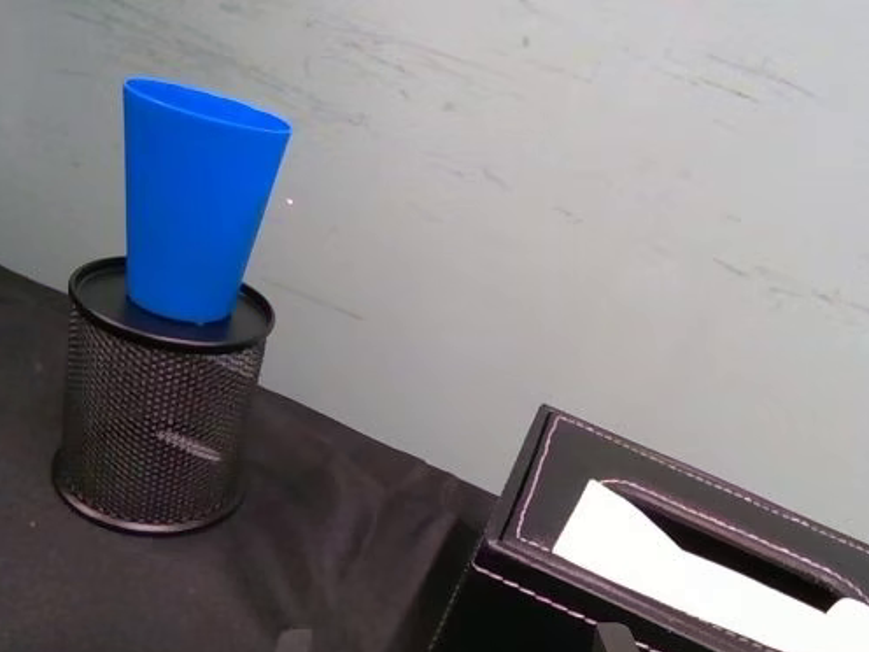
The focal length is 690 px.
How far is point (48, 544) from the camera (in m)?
0.28
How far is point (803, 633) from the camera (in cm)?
22.2
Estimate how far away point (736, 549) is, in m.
0.26
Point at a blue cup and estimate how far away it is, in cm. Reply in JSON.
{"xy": [204, 153], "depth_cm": 24.2}
